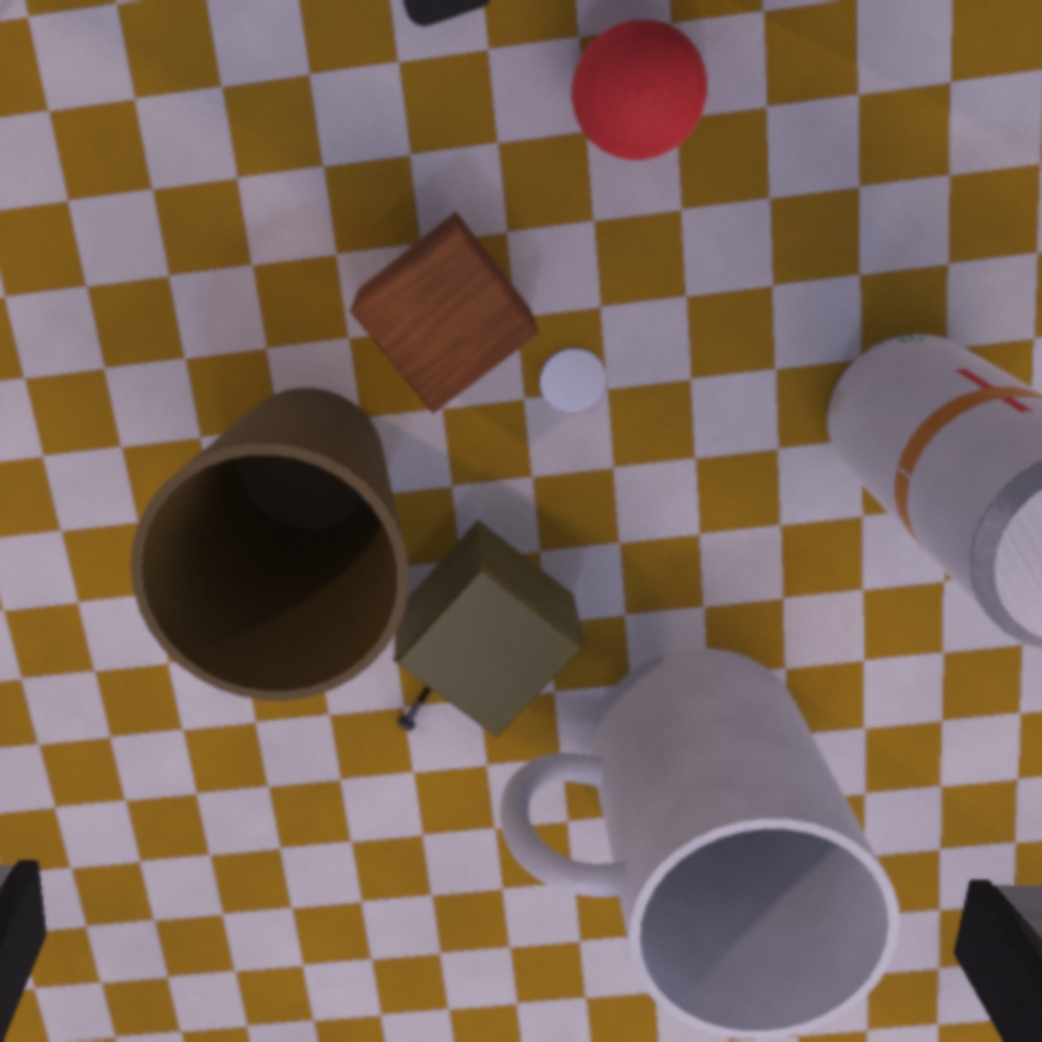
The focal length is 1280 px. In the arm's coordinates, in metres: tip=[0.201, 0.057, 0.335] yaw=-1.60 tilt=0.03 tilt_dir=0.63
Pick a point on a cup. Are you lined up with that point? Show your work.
Cup: pixel (276, 552)
Spot straight below the gripper: (467, 344)
Offset right in the picture ≈ -0.062 m
Offset up in the picture ≈ -0.076 m
Picture right, in the arm's axes = (cos(yaw), sin(yaw)) = (cos(-1.60), sin(-1.60)) = (-0.029, -1.000)
Picture up, in the arm's axes = (-sin(yaw), cos(yaw)) = (1.000, -0.029)
Move = offset right × picture right + offset up × picture up = -0.062 × (-0.029, -1.000) + (-0.076) × (1.000, -0.029) = (-0.074, 0.064) m
Target = tip + move = (0.201, 0.057) + (-0.074, 0.064) = (0.127, 0.121) m
Length of the move = √((-0.074)² + 0.064²) = 0.098 m
Lined up (within 0.02 m)? 0.098 ≥ 0.02, so no
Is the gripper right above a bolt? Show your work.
Bolt: pixel (411, 715)
Spot straight below the gripper: (467, 344)
Offset right in the picture ≈ -0.016 m
Offset up in the picture ≈ -0.147 m
Picture right, in the arm's axes = (cos(yaw), sin(yaw)) = (cos(-1.60), sin(-1.60)) = (-0.029, -1.000)
Picture up, in the arm's axes = (-sin(yaw), cos(yaw)) = (1.000, -0.029)
Move = offset right × picture right + offset up × picture up = -0.016 × (-0.029, -1.000) + (-0.147) × (1.000, -0.029) = (-0.147, 0.020) m
Target = tip + move = (0.201, 0.057) + (-0.147, 0.020) = (0.054, 0.077) m
Length of the move = √((-0.147)² + 0.020²) = 0.148 m
Lined up (within 0.02 m)? 0.148 ≥ 0.02, so no
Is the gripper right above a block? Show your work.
Block: pixel (443, 313)
Spot straight below the gripper: (467, 344)
Offset right in the picture ≈ -0.007 m
Offset up in the picture ≈ 0.010 m
Picture right, in the arm's axes = (cos(yaw), sin(yaw)) = (cos(-1.60), sin(-1.60)) = (-0.029, -1.000)
Picture up, in the arm's axes = (-sin(yaw), cos(yaw)) = (1.000, -0.029)
Move = offset right × picture right + offset up × picture up = -0.007 × (-0.029, -1.000) + 0.010 × (1.000, -0.029) = (0.010, 0.007) m
Target = tip + move = (0.201, 0.057) + (0.010, 0.007) = (0.211, 0.064) m
Length of the move = √(0.010² + 0.007²) = 0.012 m
Lined up (within 0.02 m)? 0.012 < 0.02, so yes
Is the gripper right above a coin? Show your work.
Coin: pixel (572, 380)
Spot straight below the gripper: (467, 344)
Offset right in the picture ≈ 0.037 m
Offset up in the picture ≈ -0.020 m
Picture right, in the arm's axes = (cos(yaw), sin(yaw)) = (cos(-1.60), sin(-1.60)) = (-0.029, -1.000)
Picture up, in the arm's axes = (-sin(yaw), cos(yaw)) = (1.000, -0.029)
Move = offset right × picture right + offset up × picture up = 0.037 × (-0.029, -1.000) + (-0.020) × (1.000, -0.029) = (-0.021, -0.036) m
Target = tip + move = (0.201, 0.057) + (-0.021, -0.036) = (0.180, 0.021) m
Length of the move = √((-0.021)² + (-0.036)²) = 0.042 m
Lined up (within 0.02 m)? 0.042 ≥ 0.02, so no
